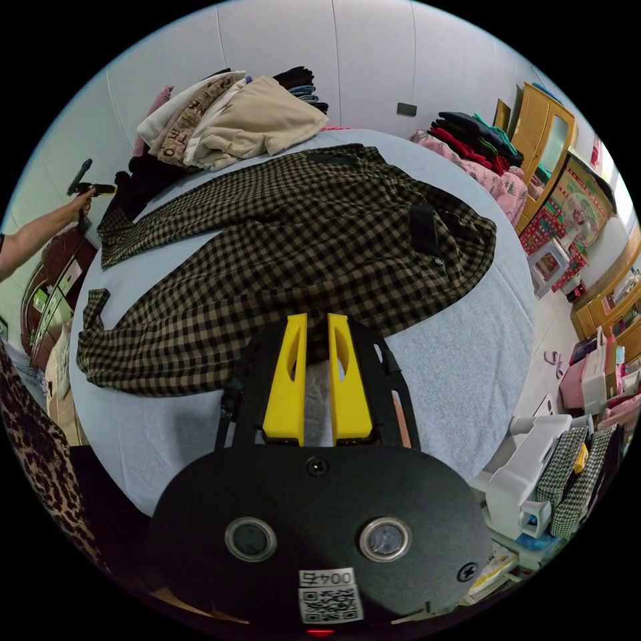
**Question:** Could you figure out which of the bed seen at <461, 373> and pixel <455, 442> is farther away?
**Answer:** The bed seen at <461, 373>

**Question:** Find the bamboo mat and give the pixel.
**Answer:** Not in this picture

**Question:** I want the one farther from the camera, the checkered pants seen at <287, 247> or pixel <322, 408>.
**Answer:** The checkered pants seen at <287, 247>

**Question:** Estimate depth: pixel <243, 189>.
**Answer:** 38.7 cm

